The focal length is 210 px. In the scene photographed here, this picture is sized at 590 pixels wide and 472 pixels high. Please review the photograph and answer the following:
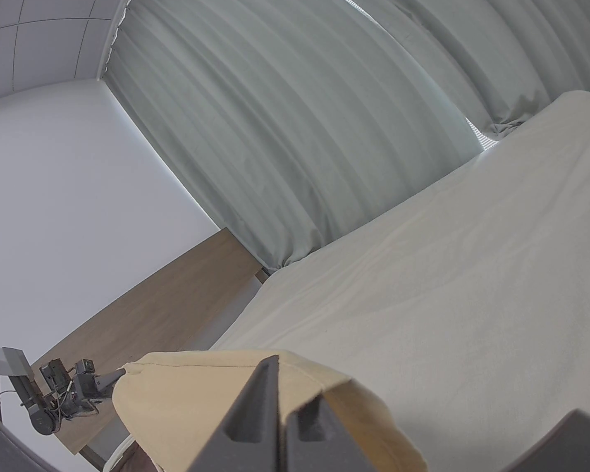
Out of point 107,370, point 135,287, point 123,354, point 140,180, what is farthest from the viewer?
point 140,180

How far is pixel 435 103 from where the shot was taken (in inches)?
28.52

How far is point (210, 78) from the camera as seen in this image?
1029mm

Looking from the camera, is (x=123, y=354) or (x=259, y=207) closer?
(x=123, y=354)

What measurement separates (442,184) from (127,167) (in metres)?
1.861

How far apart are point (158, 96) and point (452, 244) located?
1848 millimetres

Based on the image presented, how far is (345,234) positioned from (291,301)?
0.526 metres

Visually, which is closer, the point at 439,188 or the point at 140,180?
the point at 439,188

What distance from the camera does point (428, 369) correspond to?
0.235 m

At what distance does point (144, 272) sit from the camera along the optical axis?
1.029m

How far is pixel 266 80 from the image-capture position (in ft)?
3.107

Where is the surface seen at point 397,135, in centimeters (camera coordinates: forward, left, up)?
(85.9, -45.3, 44.4)

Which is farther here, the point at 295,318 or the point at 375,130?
the point at 375,130

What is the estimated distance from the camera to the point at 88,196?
3.169 feet

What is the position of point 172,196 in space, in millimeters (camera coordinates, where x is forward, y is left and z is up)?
(1393, 875, 295)

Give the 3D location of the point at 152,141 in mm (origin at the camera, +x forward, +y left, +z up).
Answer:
(1375, 1080, 745)

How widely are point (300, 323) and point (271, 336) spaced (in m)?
0.123

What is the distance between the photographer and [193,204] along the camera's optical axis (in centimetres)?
148.6

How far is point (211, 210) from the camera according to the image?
144.9cm

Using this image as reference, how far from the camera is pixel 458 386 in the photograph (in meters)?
0.183

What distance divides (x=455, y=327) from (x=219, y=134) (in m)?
1.390

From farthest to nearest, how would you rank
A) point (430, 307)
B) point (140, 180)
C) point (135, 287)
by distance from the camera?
point (140, 180) > point (135, 287) > point (430, 307)

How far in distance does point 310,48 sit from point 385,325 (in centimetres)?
111.5
